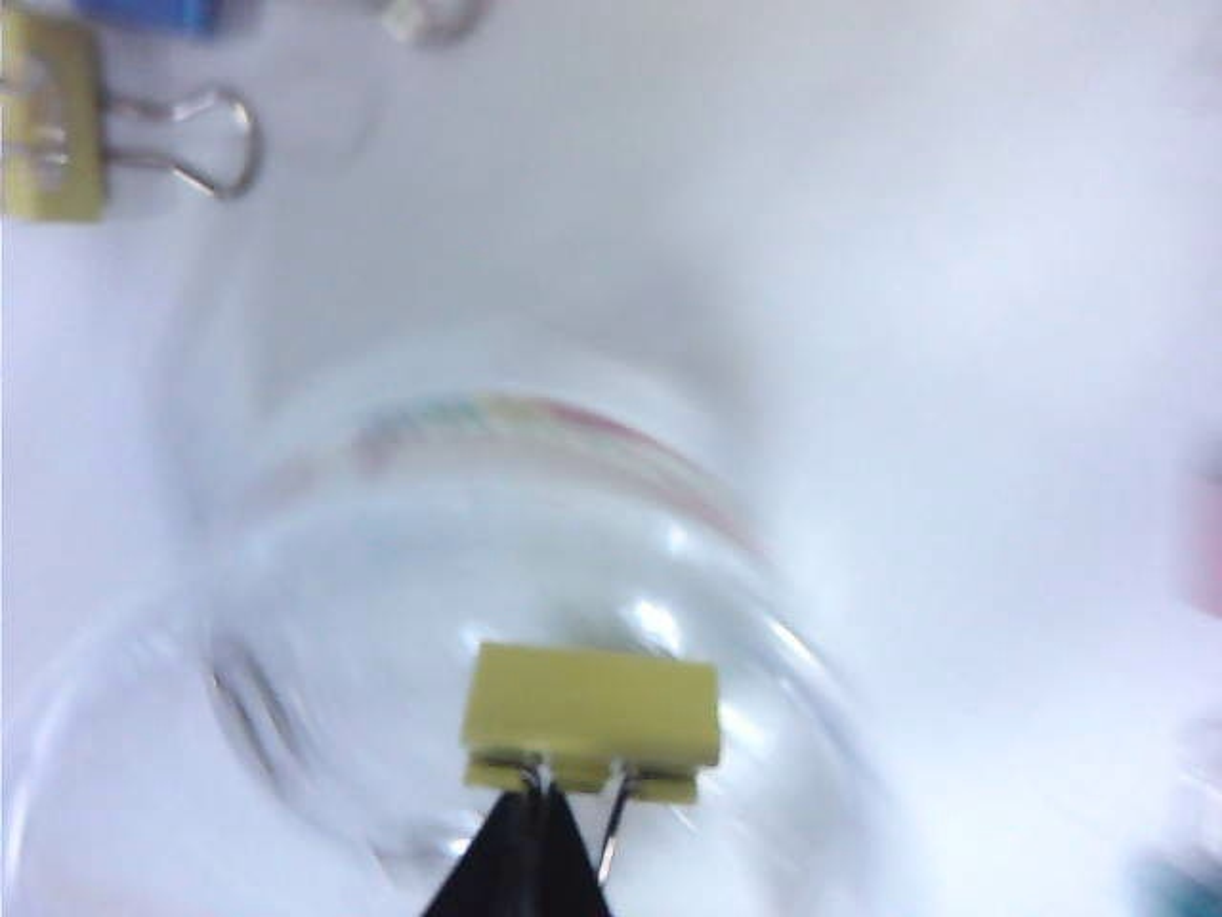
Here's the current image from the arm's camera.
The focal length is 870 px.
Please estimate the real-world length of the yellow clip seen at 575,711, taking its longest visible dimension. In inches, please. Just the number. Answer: 1.1
